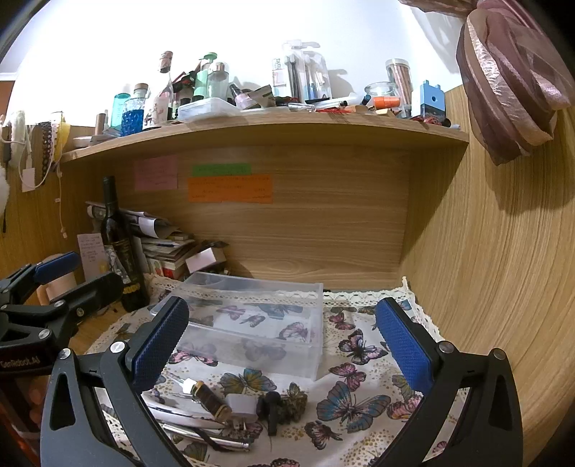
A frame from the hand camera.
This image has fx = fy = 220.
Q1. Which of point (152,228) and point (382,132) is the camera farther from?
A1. point (152,228)

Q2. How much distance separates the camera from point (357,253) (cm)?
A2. about 50.7 cm

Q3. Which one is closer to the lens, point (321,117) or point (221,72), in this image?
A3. point (321,117)

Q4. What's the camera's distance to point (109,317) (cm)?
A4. about 36.3 cm

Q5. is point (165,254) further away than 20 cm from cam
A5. yep

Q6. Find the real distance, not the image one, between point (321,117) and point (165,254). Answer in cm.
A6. about 39.6 cm

